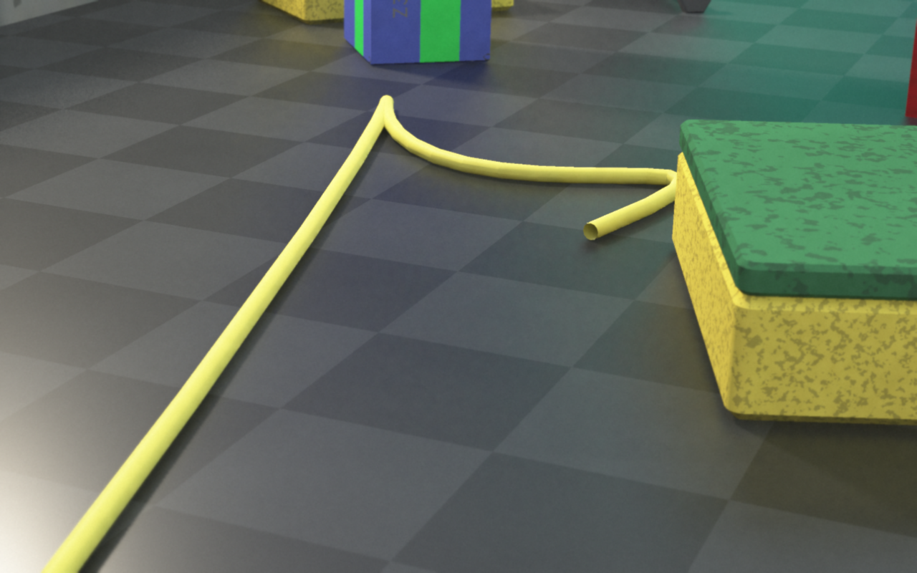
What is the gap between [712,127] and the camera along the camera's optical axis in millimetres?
355

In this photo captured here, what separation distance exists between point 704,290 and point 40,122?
0.23 metres

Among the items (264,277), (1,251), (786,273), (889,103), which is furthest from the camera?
(889,103)

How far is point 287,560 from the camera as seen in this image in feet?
0.76

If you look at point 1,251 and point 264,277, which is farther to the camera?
point 1,251

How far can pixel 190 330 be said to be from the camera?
0.32 m

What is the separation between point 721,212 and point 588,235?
0.08m

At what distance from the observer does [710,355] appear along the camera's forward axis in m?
0.30

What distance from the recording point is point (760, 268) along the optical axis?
27.1cm

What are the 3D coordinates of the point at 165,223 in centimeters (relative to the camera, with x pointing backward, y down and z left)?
(-37.8, -1.5, 6.8)

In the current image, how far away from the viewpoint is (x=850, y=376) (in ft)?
0.91

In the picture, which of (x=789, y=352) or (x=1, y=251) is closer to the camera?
(x=789, y=352)

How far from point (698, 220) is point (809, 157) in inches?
1.15

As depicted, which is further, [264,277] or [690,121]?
[690,121]

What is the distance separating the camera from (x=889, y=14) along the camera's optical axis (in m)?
0.65

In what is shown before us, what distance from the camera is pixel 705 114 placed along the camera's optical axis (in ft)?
1.60

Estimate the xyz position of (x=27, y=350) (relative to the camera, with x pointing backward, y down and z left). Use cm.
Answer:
(-30.4, 1.2, 8.0)

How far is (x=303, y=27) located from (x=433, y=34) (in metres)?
0.08

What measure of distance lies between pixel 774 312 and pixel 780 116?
22.7cm

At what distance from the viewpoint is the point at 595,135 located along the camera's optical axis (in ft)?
1.52

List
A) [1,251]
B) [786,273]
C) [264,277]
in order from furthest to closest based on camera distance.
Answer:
1. [1,251]
2. [264,277]
3. [786,273]

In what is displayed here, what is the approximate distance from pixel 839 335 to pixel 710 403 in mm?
27

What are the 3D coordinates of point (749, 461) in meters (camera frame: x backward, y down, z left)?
(-0.267, 0.029, -0.048)
